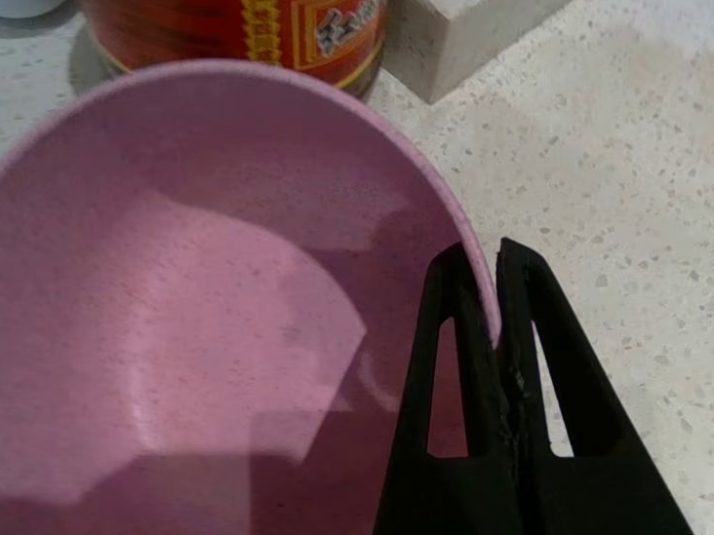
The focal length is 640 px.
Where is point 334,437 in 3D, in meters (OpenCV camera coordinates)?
(-0.005, 0.044, 0.164)

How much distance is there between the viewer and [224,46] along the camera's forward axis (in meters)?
0.168

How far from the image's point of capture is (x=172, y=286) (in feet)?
0.554

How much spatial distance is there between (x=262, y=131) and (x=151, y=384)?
0.069 metres

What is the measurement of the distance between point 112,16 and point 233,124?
5.5cm

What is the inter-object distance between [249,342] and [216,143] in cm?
5.2

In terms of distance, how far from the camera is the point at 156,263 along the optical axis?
167 millimetres

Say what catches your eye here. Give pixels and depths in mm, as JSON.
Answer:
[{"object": "red-labelled jar", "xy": [239, 3], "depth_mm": 156}, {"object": "pink bowl", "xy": [151, 339], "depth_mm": 167}]

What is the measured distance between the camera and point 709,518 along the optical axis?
0.168 metres

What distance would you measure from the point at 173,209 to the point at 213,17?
0.047 meters

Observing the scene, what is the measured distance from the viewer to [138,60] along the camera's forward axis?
181 mm

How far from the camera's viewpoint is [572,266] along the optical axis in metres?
0.201

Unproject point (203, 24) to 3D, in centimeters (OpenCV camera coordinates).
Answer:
(-3.7, -5.9, 16.2)

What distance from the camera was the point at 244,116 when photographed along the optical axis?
140 millimetres

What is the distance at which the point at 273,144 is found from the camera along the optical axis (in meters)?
0.148
